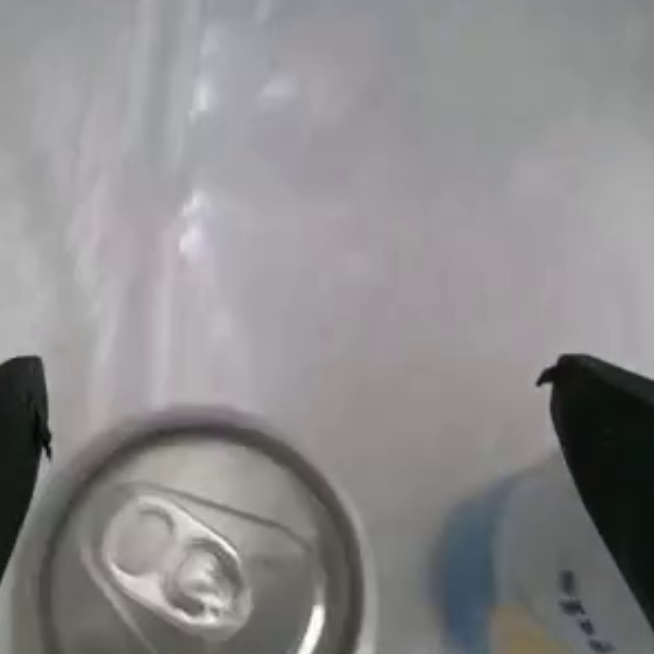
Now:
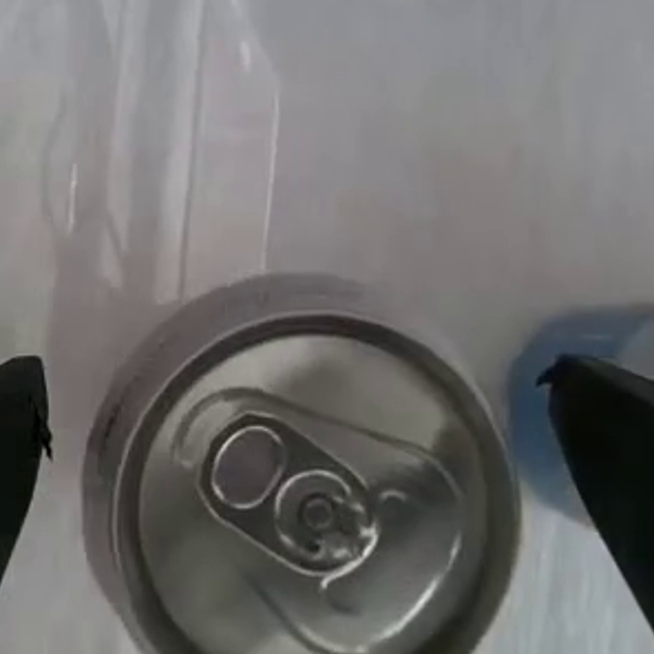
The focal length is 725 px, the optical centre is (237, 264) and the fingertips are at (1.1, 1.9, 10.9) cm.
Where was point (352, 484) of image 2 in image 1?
[231, 560]
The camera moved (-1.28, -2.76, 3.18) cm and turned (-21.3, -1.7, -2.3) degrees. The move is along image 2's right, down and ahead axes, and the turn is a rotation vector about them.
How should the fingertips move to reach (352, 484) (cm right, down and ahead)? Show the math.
Match in image 1: (231, 560)
Lens distortion: small
Corrected for the turn = (231, 560) rotated by (21.3, 1.7, 2.3) degrees = (247, 276)
Disparity in y = 276 - 484 = -208 px
Pixels from centre = 276 - 264 = 12 px
Depth = (focal length * move down - pixels from centre * move ahead) / disparity = (725 * (-2.76) - 12 * 3.18) / (-208) = (-2001 - 38.16) / (-208) = -2039.16 / (-208) = 9.8 cm
Right of the camera = (x - centre x) * depth / focal length = (352 - 237) * 9.8 / 725 = 1.6 cm
Down from the camera = (y - centre y) * depth / focal length = (484 - 264) * 9.8 / 725 = 3.0 cm
Offset = (right, down, depth) - fingertips = (1.6, 3.0, 9.8) - (1.1, 1.9, 10.9) = (0.5, 1.1, -1.1) cm
Would the fingertips close on that exact spot? yes
